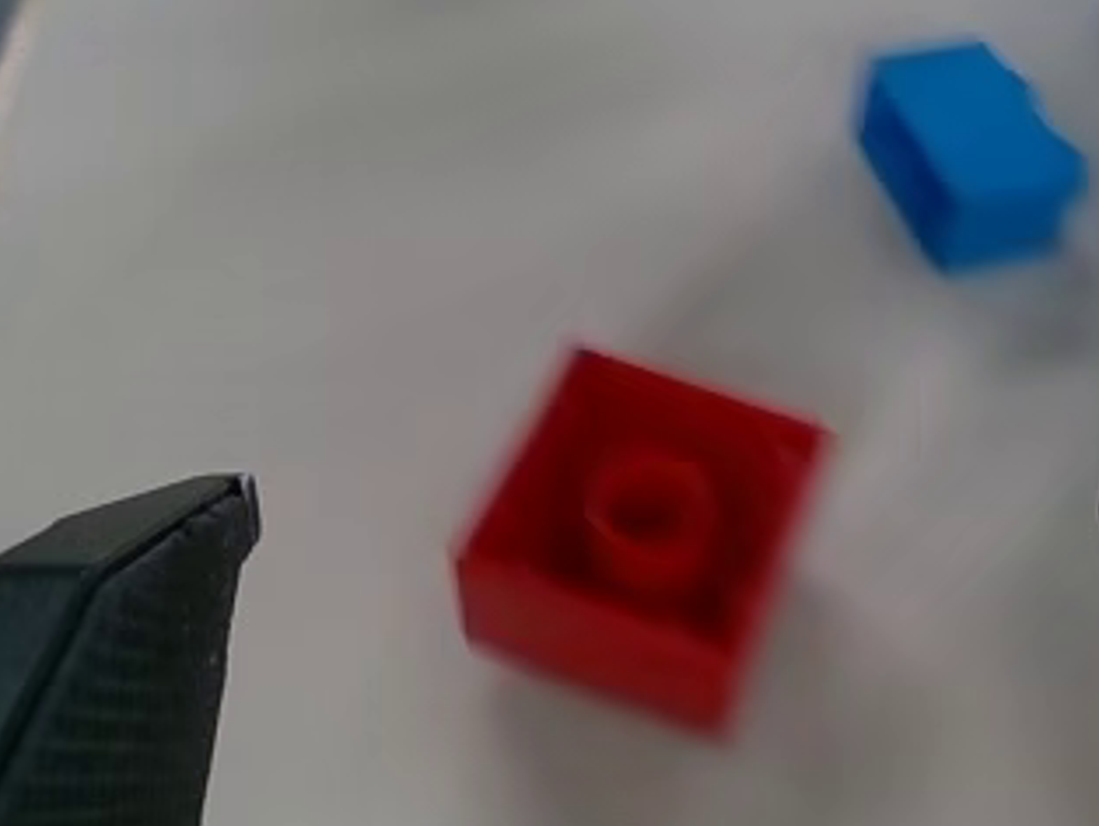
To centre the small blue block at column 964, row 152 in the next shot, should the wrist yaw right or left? right
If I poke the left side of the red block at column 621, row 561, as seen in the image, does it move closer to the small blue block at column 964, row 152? yes
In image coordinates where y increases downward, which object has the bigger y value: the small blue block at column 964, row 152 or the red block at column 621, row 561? the red block
